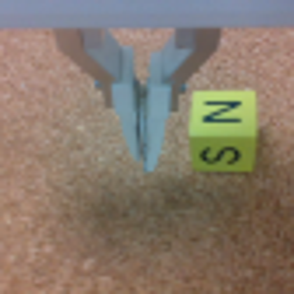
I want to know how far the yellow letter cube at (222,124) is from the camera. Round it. It's 8 in away.
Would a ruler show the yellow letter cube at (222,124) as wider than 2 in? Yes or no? no
